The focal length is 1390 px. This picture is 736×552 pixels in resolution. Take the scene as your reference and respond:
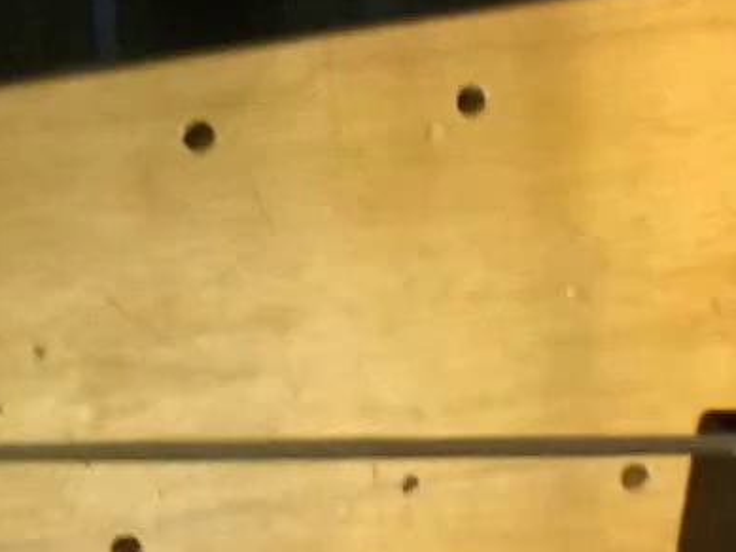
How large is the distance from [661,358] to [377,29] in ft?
0.443

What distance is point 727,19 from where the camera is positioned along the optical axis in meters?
0.438

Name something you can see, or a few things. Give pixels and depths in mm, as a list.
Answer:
- elastic rubber (169,452): 426 mm

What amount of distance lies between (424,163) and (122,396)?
115 millimetres

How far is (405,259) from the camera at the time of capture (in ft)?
1.416

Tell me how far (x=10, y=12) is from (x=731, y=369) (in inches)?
33.64

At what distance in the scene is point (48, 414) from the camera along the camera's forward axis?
0.418m

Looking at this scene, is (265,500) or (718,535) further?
(265,500)

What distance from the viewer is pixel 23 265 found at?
40.6cm

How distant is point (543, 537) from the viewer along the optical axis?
18.12 inches

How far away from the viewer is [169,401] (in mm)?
425

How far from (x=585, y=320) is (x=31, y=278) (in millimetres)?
169

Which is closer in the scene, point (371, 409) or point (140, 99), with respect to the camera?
point (140, 99)

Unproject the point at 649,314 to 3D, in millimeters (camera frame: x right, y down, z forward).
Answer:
(82, 12, 452)

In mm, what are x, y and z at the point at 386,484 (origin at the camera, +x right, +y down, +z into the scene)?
(4, 65, 445)

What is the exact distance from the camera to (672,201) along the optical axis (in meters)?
0.446

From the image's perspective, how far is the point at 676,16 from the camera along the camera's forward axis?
43.4 centimetres

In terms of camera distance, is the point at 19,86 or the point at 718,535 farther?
the point at 19,86
